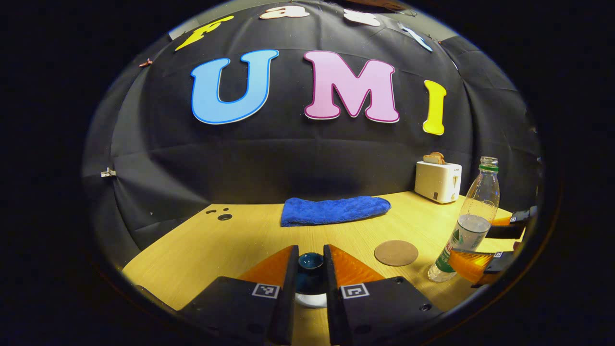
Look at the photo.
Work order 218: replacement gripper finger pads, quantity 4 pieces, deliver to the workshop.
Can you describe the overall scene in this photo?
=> A gripper reaches over a light wooden table that holds a blue cloth, a clear bottle, a round brown disc and a white toaster. Behind the table hangs a dark cloth backdrop decorated with large colourful letters.
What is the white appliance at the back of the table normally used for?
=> Toasting bread
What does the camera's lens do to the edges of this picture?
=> The wide fisheye view curves the scene and leaves the corners black.
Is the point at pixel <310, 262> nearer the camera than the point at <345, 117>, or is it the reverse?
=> point at pixel <310, 262>
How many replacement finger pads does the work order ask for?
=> The work order asks for 4 pieces.
